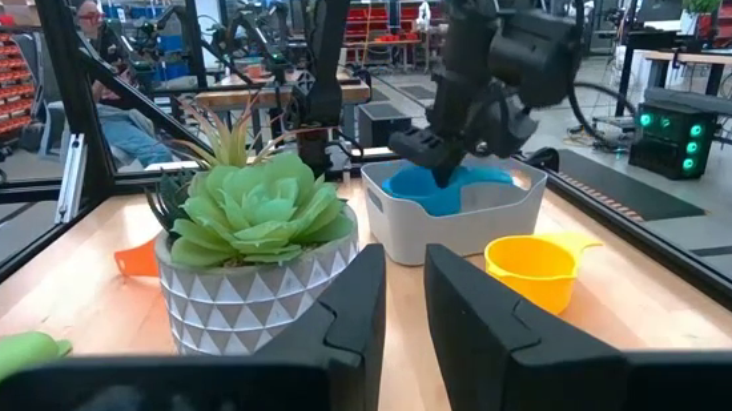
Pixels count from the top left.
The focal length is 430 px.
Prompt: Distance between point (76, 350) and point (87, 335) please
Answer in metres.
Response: 0.018

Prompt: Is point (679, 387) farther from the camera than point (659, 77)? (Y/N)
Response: N

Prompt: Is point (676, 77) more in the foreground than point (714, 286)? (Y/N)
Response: N

